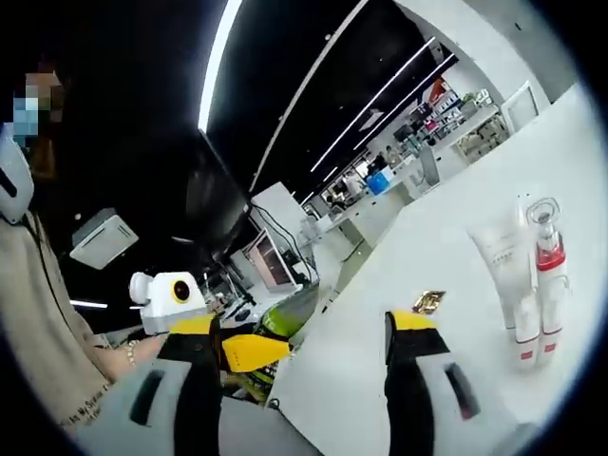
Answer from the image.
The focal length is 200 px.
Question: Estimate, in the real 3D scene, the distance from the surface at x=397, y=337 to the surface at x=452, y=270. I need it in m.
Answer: ~0.40m.

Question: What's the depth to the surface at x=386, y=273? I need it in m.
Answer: ~0.60m.

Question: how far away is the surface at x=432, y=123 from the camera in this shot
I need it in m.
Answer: ~3.47m.

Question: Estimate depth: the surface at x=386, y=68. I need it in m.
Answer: ~2.95m.

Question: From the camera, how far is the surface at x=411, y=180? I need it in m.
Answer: ~2.64m.

